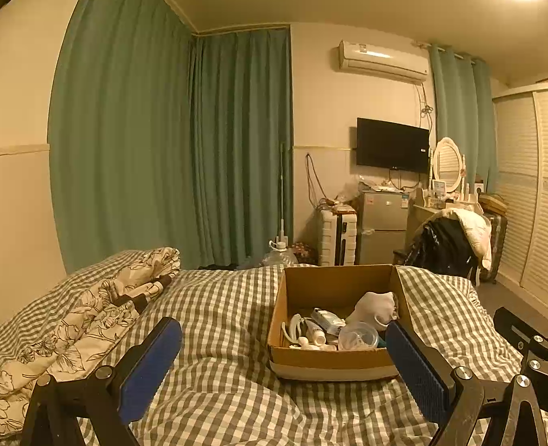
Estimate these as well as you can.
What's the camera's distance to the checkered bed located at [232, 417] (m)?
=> 0.2 m
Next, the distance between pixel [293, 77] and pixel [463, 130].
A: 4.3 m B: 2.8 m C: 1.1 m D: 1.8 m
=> D
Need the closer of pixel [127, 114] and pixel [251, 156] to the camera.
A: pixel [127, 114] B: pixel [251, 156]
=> A
